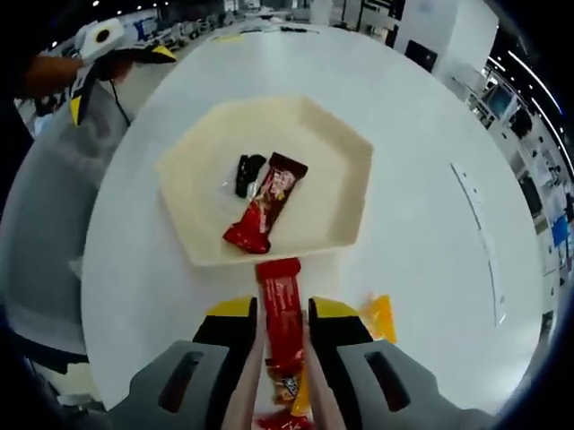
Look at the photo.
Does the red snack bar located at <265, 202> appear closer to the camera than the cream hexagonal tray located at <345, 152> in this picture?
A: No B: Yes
B
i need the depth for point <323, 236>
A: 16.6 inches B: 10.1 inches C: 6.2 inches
C
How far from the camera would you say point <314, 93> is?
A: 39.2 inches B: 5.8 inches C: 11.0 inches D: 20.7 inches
C
